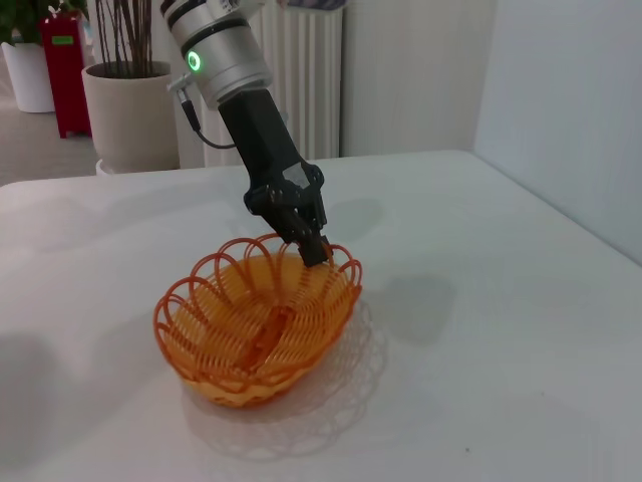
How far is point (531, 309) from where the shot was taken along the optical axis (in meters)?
0.492

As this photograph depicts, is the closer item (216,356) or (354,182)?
(216,356)

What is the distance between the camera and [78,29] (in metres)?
2.580

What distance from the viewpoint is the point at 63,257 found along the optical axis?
21.76 inches

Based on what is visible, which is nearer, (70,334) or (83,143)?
(70,334)

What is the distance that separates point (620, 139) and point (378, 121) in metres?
0.885

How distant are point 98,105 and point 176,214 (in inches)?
58.25

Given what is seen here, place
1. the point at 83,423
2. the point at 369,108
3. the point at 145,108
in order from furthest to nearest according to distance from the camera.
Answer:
the point at 145,108 > the point at 369,108 > the point at 83,423

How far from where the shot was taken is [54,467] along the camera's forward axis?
34.2 cm

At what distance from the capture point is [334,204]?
2.199ft

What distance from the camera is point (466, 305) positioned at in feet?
1.623

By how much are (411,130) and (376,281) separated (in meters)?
0.757

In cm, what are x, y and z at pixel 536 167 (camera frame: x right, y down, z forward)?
(24.1, -8.7, 70.5)

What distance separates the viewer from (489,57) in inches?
31.07

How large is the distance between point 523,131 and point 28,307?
55.7cm

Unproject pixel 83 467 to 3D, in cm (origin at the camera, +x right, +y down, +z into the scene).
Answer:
(-13.6, 12.5, 34.2)

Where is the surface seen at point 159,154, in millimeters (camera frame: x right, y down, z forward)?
(-557, -294, 2035)

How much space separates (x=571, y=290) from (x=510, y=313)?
0.236 ft

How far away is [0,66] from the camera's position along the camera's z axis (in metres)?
3.309

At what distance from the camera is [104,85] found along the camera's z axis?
74.76 inches

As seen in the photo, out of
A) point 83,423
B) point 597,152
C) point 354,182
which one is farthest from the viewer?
point 354,182

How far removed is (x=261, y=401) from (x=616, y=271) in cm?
35.0

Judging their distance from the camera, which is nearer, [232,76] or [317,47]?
[232,76]
